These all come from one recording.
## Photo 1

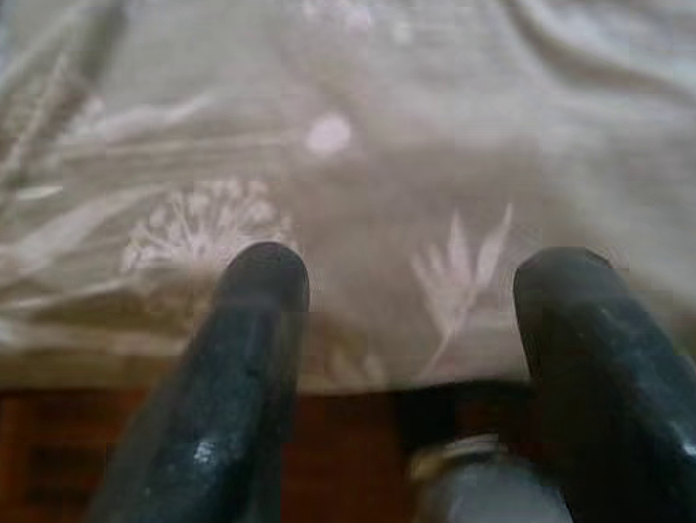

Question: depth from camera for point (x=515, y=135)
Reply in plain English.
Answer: Its depth is about 26.3 centimeters.

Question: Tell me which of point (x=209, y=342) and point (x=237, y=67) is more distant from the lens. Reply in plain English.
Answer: point (x=237, y=67)

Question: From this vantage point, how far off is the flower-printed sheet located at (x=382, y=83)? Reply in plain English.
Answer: I'd estimate 27.3 centimeters.

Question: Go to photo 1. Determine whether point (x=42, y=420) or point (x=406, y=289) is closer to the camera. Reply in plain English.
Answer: Looks like point (x=406, y=289).

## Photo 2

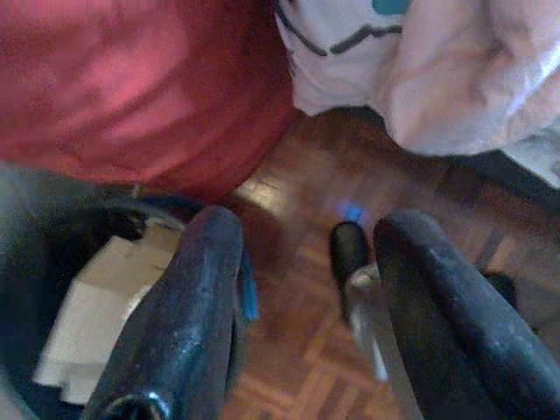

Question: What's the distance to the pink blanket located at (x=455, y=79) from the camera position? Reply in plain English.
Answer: Maybe 26.2 centimeters.

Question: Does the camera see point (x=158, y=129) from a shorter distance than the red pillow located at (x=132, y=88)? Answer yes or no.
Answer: No

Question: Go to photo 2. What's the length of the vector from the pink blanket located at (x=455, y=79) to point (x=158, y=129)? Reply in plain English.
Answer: Looks like 24.2 centimeters.

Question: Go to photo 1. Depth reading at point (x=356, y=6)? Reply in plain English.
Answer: Depth: 28.1 centimeters.

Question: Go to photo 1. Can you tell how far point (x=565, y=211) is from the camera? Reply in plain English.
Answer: 25.8 centimeters.

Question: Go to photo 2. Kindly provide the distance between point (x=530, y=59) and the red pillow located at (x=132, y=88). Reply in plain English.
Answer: Approximately 25.7 centimeters.

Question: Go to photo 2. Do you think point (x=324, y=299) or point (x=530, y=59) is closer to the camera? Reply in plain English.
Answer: That would be point (x=530, y=59).

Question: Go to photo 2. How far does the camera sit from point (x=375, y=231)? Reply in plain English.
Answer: Looks like 10.5 centimeters.

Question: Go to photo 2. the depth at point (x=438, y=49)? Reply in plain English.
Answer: Somewhere near 26.8 centimeters.

